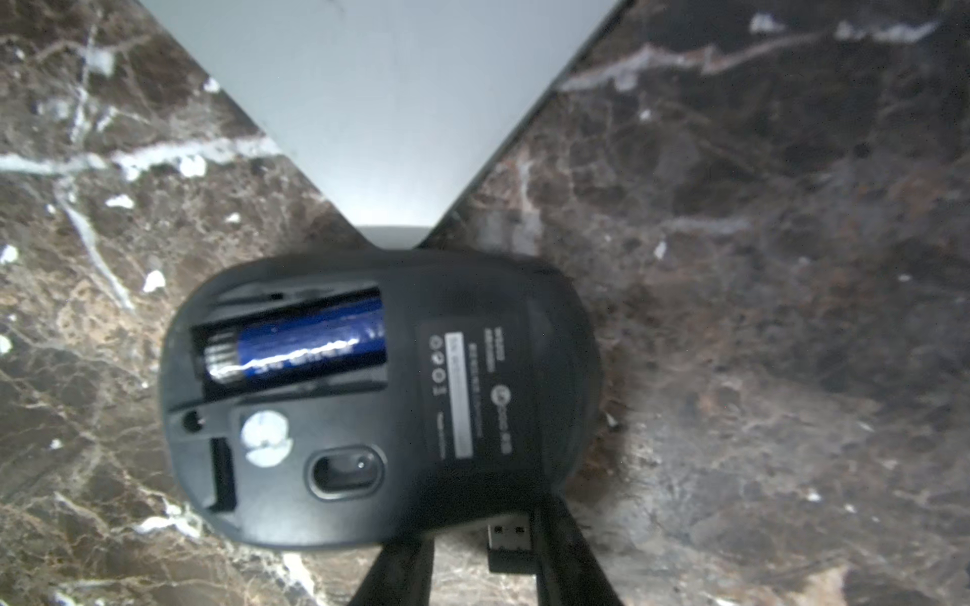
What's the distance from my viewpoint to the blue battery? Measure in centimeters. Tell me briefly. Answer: The blue battery has a depth from the camera of 6.8 centimeters.
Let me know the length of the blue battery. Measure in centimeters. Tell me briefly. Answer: Physically, the blue battery is about 3.8 centimeters in length.
